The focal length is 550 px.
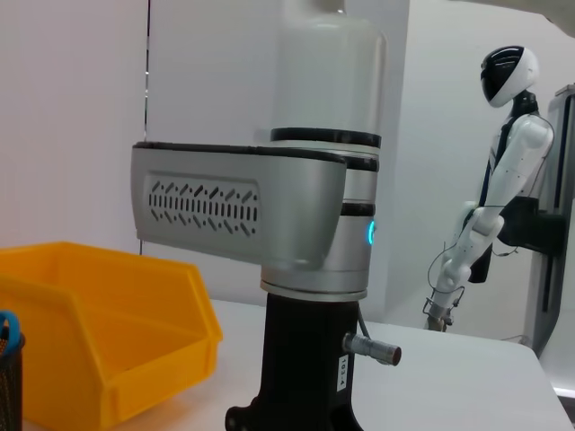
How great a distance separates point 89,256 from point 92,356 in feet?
0.643

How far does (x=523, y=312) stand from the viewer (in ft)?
7.453

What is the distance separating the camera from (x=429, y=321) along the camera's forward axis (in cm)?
186.3

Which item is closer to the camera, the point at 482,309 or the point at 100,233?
the point at 100,233

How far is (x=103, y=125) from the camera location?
77.8 cm

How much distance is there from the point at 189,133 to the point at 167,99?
0.065m

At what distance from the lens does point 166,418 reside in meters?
0.461

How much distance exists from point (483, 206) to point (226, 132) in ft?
3.905

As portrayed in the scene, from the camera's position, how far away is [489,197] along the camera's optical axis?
5.912 feet

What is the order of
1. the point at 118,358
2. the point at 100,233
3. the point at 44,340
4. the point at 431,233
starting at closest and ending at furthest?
the point at 44,340, the point at 118,358, the point at 100,233, the point at 431,233

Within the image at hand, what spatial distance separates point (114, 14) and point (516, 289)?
6.508 ft

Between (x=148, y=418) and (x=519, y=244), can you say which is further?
(x=519, y=244)

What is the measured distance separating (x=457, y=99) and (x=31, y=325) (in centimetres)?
208.7

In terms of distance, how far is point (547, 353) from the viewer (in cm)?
193.5

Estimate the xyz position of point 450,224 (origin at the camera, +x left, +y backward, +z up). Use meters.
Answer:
(-0.699, -2.281, -0.028)

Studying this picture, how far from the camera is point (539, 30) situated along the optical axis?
213.9cm

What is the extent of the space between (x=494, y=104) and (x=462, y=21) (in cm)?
47.0

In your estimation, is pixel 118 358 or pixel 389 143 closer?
pixel 118 358

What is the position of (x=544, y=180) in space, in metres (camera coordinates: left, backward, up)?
(-0.927, -1.951, 0.132)

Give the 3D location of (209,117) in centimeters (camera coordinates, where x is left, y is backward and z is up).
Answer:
(11.2, -85.3, 15.8)

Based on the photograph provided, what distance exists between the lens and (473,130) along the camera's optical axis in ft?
7.264

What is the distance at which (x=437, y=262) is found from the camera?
7.493ft

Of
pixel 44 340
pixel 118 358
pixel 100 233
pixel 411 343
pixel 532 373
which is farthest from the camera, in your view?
pixel 100 233
